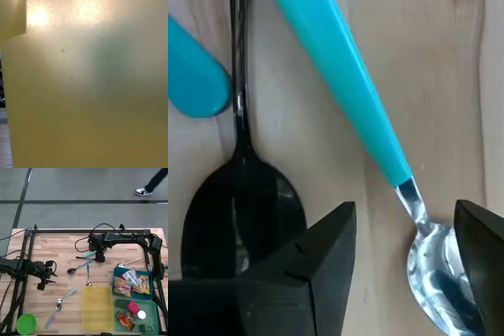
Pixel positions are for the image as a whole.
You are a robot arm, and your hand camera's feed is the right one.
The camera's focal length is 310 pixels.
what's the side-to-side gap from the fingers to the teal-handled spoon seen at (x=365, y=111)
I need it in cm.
1.7 centimeters to the left
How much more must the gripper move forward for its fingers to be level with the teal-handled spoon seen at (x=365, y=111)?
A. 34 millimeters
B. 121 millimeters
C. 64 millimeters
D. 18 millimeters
D
